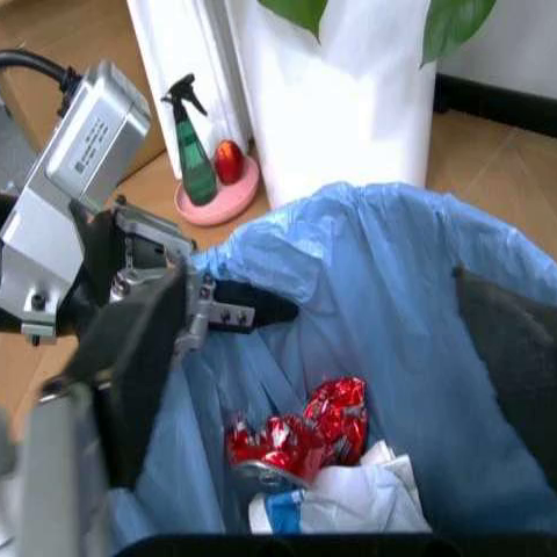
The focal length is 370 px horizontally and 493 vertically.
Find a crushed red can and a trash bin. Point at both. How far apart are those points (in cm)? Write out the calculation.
Crushed red can: at (286, 453), depth ≈ 24.8 cm
Trash bin: at (366, 258), depth ≈ 21.8 cm
Gap across the image ≈ 10.7 cm
Depth gap = 24.8 - 21.8 = 3.0 cm
Distance = sqrt(gap across the image^2 + depth gap^2) = sqrt(10.7^2 + 3.0^2) = 11.1 cm
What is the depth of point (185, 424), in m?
0.222
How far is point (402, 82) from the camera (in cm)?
58.6
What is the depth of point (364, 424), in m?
0.278
